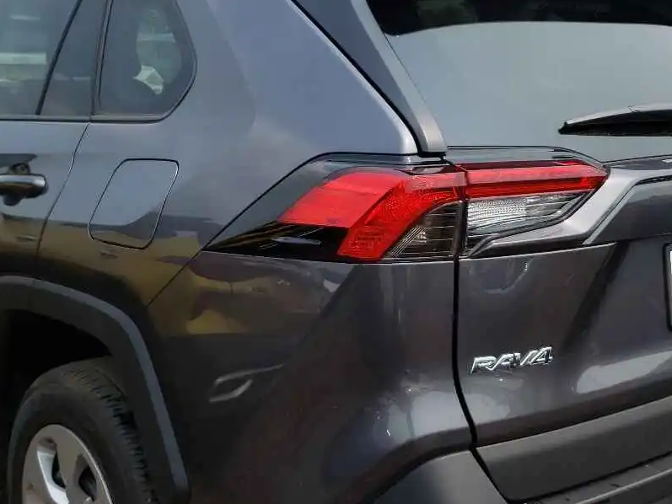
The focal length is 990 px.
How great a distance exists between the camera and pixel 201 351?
1887 mm

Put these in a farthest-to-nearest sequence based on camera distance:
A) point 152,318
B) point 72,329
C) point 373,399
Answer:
1. point 72,329
2. point 152,318
3. point 373,399

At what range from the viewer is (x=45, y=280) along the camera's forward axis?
7.67 ft

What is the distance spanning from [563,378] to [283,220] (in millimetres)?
586

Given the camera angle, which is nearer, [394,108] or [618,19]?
[394,108]

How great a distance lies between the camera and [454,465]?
1692 mm

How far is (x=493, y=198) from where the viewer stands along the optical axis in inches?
67.4

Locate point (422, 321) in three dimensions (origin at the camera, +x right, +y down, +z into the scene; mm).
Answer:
(146, 117, 1676)

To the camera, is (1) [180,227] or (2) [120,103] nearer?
(1) [180,227]

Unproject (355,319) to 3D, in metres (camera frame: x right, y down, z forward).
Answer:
(0.03, 0.11, 1.68)

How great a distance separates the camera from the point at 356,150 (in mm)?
1735

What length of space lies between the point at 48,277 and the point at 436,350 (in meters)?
1.07

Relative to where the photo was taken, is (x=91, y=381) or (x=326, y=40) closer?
(x=326, y=40)

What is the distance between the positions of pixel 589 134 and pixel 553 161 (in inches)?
6.9

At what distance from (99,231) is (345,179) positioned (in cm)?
70

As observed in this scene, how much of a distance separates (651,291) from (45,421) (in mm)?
1417

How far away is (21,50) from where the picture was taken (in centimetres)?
276

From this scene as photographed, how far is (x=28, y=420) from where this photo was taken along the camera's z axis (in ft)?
7.96

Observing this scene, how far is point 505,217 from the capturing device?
173cm

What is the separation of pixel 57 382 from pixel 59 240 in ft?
1.10

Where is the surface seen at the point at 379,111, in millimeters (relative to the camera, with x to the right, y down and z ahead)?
(75, -246, 1749)

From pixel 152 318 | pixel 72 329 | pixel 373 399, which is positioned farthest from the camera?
pixel 72 329

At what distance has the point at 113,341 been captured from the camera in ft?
6.88
